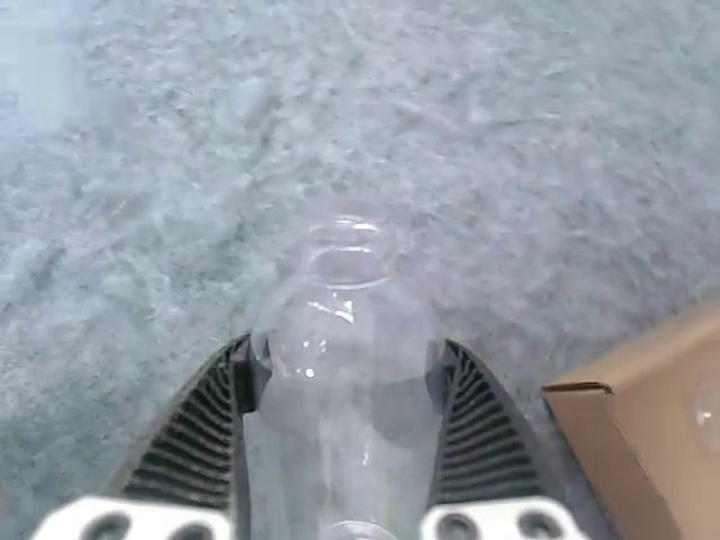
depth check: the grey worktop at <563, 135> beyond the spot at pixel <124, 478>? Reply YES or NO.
YES.
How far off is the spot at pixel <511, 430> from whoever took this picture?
9.6 cm.
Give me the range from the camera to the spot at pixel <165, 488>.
8.1 cm.
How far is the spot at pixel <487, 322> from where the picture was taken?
23.0 cm.
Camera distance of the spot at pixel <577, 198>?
25.1 cm.
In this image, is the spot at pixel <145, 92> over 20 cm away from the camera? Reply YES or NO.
YES.
